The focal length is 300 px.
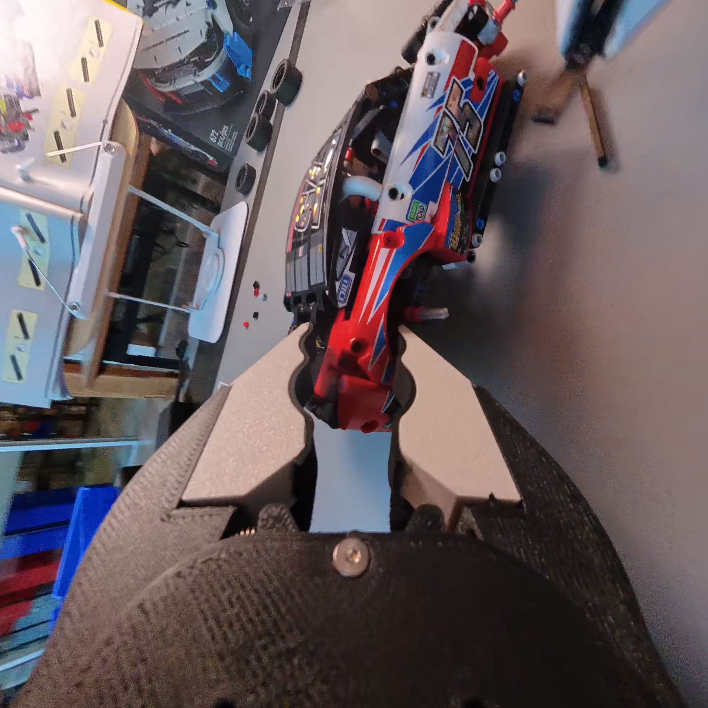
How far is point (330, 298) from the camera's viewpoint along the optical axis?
13.2 centimetres

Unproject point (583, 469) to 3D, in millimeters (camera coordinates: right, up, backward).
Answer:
(103, -52, -133)

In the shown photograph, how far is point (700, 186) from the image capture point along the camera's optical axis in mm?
120

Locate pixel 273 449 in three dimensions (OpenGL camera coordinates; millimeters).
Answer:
(-20, -23, -73)

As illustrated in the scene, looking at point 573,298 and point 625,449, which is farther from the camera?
point 573,298

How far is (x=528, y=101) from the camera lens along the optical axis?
174 millimetres

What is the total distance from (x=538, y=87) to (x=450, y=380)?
193 mm

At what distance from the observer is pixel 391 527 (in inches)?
7.69

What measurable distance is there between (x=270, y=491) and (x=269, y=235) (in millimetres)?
382

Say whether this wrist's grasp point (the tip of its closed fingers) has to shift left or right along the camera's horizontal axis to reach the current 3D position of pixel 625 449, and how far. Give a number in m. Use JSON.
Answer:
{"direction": "right", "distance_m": 0.114}

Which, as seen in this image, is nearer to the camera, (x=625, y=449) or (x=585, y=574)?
(x=585, y=574)

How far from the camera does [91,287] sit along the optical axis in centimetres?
36.4

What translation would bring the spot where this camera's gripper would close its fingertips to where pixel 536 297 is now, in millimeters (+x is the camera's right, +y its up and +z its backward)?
(96, 15, -4)

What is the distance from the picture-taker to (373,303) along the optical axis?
123mm

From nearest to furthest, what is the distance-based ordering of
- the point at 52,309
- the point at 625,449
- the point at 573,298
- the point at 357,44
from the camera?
1. the point at 625,449
2. the point at 573,298
3. the point at 357,44
4. the point at 52,309

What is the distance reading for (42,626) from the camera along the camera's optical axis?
11.623 ft

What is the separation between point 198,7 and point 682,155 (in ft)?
1.937

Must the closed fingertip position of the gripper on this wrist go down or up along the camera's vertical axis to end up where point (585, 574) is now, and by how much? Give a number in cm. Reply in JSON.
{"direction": "down", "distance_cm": 5.3}

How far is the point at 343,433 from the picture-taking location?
0.241 m

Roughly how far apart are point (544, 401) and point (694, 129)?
5.02 inches

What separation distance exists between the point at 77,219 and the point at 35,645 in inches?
234.65

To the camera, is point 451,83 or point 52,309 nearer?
point 451,83

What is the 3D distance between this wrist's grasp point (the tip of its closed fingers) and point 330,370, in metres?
0.033

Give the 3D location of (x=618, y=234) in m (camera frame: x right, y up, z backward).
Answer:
(0.121, 0.055, -0.136)

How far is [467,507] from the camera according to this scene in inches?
2.44

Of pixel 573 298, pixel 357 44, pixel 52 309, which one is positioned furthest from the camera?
pixel 52 309

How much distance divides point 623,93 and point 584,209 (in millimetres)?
55
